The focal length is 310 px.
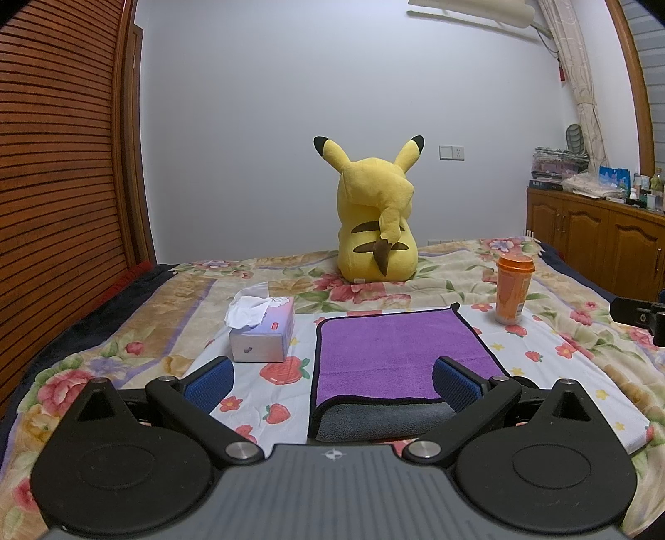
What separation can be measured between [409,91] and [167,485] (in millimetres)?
1983

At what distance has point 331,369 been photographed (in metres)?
0.459

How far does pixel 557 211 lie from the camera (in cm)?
147.3

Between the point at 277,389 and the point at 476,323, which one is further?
the point at 476,323

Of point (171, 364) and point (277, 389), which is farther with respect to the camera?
point (171, 364)

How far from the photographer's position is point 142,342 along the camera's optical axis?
538 mm

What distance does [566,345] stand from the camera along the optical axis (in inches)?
17.58

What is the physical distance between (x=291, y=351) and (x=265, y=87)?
1.647m

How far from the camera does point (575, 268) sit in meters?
1.370

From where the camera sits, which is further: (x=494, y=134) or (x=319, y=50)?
(x=494, y=134)

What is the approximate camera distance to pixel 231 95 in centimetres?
150.1

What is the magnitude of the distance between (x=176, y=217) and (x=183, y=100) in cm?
76.0

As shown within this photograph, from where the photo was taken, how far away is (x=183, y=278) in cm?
87.9

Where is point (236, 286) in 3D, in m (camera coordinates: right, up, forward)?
(-0.290, 0.003, 0.876)

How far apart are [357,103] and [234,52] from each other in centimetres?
83.5

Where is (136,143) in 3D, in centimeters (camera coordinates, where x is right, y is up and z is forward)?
(-123.6, 89.6, 147.1)

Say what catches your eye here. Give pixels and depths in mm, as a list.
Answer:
- tissue box (262, 332): 472 mm
- orange cup (513, 291): 525 mm
- purple towel (395, 357): 480 mm
- bed (561, 362): 409 mm

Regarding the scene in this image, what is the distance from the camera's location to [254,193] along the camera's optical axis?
1724 mm
